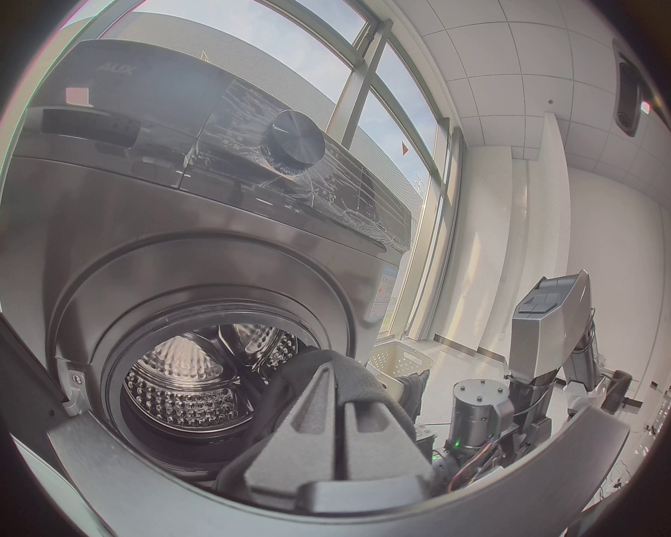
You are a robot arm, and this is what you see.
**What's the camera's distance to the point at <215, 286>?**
15.3cm

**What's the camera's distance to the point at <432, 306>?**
201.7cm

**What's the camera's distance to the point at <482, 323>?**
174.8cm

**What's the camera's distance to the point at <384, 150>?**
120.9cm

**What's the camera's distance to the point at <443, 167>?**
185.3cm

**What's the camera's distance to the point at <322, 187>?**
18.8cm

